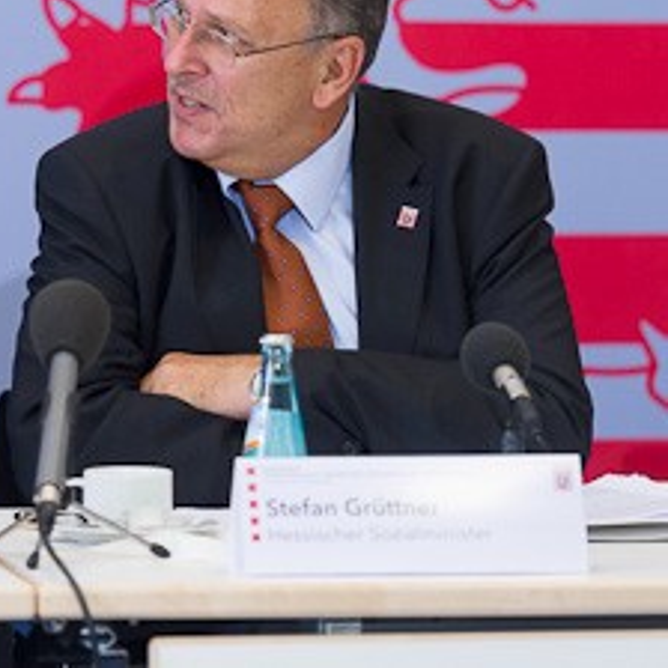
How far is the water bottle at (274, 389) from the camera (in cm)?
540.6
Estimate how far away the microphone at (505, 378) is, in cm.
517.2
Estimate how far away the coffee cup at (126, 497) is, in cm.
557.4
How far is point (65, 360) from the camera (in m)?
4.922
